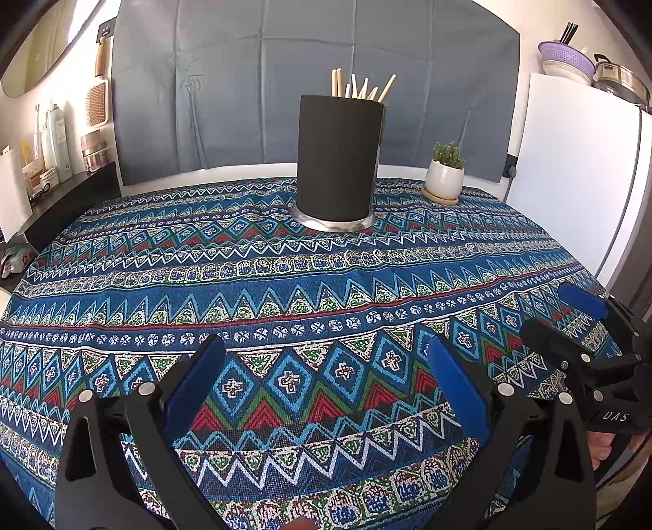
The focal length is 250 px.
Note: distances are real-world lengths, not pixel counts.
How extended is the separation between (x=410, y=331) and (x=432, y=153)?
23.82 inches

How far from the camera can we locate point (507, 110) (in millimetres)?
543

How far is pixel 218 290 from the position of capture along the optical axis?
211 millimetres

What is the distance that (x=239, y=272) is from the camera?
0.234 metres

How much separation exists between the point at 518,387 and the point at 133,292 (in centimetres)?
35.6

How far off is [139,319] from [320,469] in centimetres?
18.4

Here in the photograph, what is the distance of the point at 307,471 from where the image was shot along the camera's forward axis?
0.333 ft

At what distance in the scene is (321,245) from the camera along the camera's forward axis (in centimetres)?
28.2

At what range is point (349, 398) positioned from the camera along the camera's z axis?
0.142 meters

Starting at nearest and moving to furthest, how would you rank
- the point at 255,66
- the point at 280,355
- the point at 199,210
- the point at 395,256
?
1. the point at 280,355
2. the point at 395,256
3. the point at 199,210
4. the point at 255,66

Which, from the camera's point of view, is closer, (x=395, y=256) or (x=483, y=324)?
(x=483, y=324)

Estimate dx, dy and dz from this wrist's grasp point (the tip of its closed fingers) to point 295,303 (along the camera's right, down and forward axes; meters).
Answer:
(-0.025, -0.003, 0.077)

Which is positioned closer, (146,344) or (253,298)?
(146,344)

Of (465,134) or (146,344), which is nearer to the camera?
(146,344)

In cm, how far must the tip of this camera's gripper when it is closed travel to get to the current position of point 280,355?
5.3

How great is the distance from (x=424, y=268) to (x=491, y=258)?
0.118m

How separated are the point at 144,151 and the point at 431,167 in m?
0.648

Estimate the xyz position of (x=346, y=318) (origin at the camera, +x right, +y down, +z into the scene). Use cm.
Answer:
(1.7, 4.2, 19.8)

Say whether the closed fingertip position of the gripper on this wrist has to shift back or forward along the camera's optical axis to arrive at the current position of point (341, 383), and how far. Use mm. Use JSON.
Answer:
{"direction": "forward", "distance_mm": 20}

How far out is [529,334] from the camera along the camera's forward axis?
0.110 m

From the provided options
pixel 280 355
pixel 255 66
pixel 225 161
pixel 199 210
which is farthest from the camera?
pixel 225 161

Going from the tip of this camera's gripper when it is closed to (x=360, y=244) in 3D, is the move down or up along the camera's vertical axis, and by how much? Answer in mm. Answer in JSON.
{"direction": "up", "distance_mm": 60}

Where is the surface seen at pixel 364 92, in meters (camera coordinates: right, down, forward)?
(0.052, -0.230, 0.272)

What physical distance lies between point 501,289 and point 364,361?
193 millimetres

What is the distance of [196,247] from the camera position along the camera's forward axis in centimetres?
26.1

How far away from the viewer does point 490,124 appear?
1.875 ft

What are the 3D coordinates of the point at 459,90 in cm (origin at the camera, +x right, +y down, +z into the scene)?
(37.5, -49.0, 49.6)
